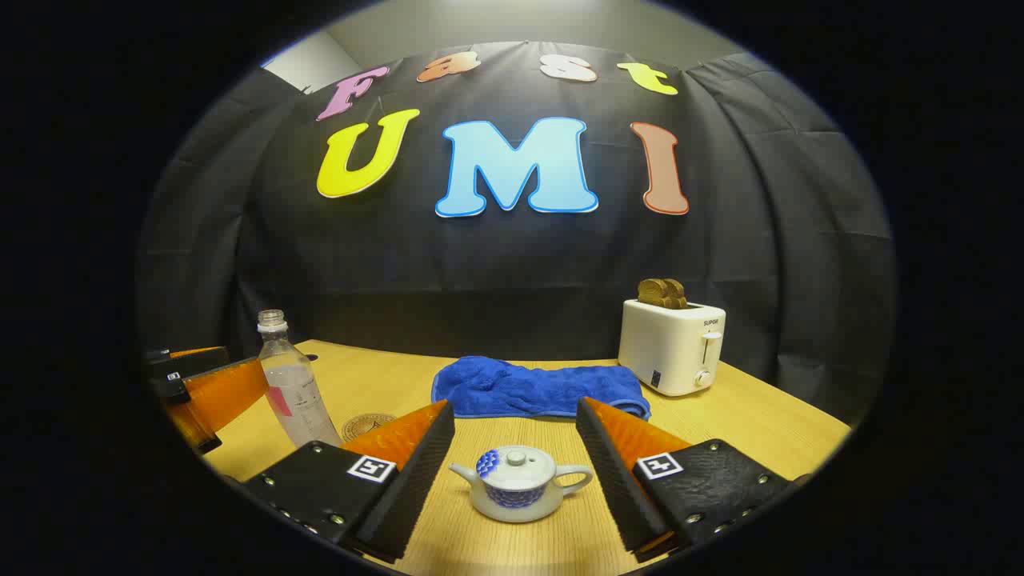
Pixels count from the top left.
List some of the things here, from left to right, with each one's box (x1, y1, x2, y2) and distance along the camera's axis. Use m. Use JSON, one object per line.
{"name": "yellow letter U", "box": [317, 109, 420, 198], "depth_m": 0.449}
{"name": "blue towel", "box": [431, 356, 650, 421], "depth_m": 0.298}
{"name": "blue letter M", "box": [435, 117, 598, 218], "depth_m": 0.445}
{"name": "white toaster", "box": [618, 299, 726, 396], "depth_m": 0.269}
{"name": "brown letter I", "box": [630, 122, 689, 215], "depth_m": 0.455}

